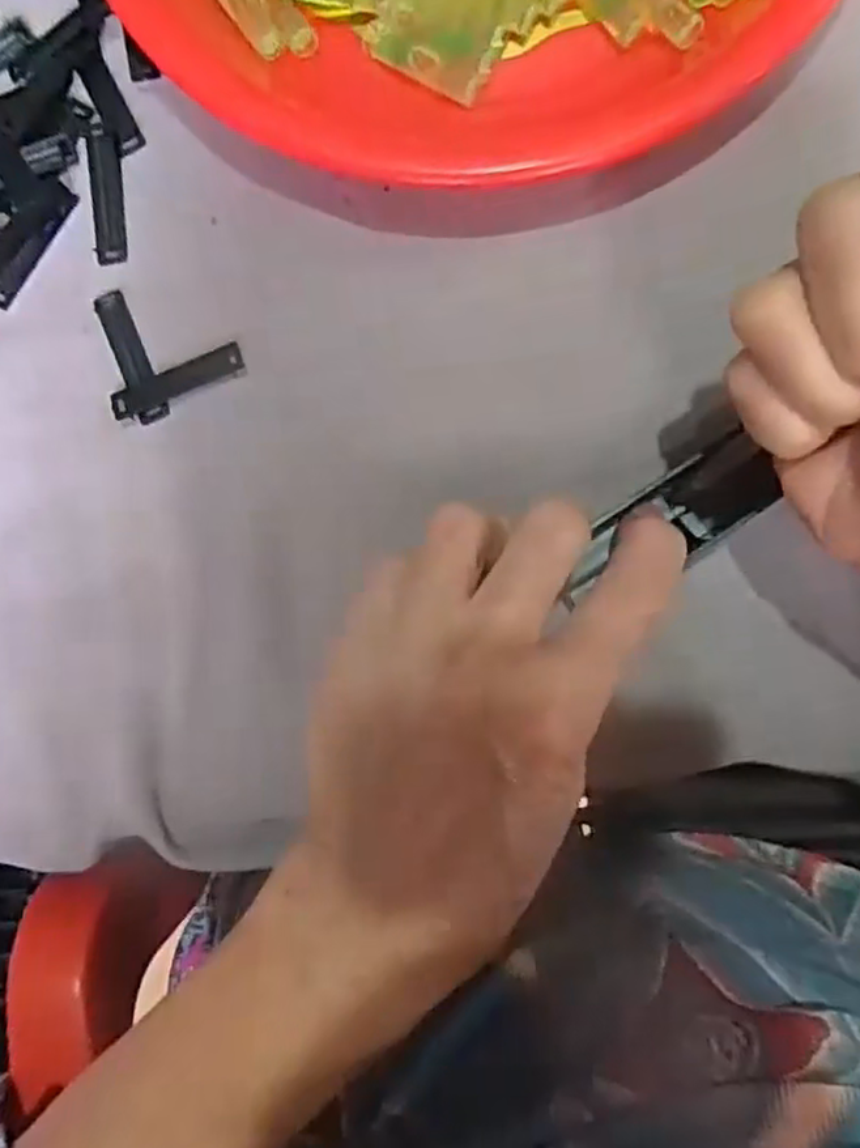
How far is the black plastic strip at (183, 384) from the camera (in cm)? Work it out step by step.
Edge pixels: (113, 414), (243, 361)
True size ≈ 4.7 cm
Apparent size = √((243 - 113)² + (414 - 361)²) = 140 px
Focal length ≈ 840 px
Distance = focal length × true size / apparent size = 840 × 4.7 / 140 = 28.2 cm
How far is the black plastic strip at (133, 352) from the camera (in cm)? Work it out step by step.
Edge pixels: (96, 299), (148, 424)
True size ≈ 4.6 cm
Apparent size = √((148 - 96)² + (424 - 299)²) = 135 px
Distance = focal length × true size / apparent size = 840 × 4.6 / 135 = 28.6 cm
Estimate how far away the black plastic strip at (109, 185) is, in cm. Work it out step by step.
Edge pixels: (98, 122), (112, 265)
True size ≈ 4.9 cm
Apparent size = √((112 - 98)² + (265 - 122)²) = 144 px
Distance = focal length × true size / apparent size = 840 × 4.9 / 144 = 28.6 cm
